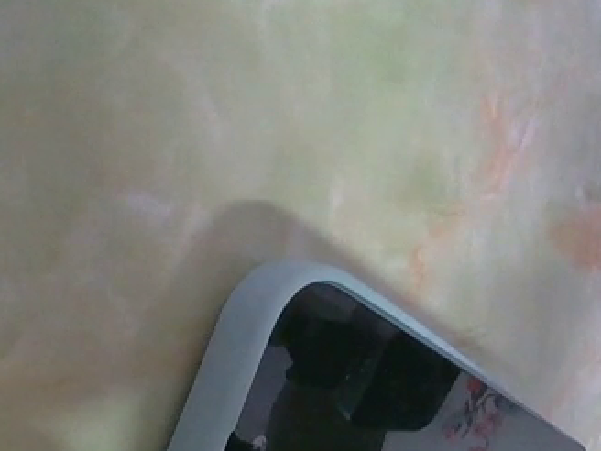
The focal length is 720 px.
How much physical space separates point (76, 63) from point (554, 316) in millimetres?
187

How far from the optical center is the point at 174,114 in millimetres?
104

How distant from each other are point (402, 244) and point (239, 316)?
0.057 m

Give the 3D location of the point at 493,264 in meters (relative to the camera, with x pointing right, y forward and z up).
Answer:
(0.051, 0.194, -0.011)

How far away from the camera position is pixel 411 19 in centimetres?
15.3

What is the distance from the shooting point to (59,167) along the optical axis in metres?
0.089

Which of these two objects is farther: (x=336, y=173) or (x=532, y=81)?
(x=532, y=81)

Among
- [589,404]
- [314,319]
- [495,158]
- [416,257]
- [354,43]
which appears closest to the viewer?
[314,319]

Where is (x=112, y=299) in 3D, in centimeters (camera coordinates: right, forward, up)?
(-2.5, 9.6, -1.0)

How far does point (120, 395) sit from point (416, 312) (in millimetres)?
83

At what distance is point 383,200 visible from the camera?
5.87 inches

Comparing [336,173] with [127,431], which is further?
[336,173]

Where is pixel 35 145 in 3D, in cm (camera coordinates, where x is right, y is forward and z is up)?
(-3.2, 8.7, 1.0)

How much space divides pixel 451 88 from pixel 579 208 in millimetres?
99

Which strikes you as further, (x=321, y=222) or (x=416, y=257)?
(x=416, y=257)

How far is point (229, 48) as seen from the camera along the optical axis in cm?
11.2

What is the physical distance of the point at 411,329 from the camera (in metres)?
0.140

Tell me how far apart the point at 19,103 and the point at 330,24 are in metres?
0.065

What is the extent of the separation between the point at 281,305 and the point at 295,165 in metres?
0.028

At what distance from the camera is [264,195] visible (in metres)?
0.120

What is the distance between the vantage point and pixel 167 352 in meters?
0.105

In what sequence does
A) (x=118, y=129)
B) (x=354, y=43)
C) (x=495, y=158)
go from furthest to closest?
(x=495, y=158) > (x=354, y=43) > (x=118, y=129)

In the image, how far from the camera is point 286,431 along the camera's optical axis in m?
0.114
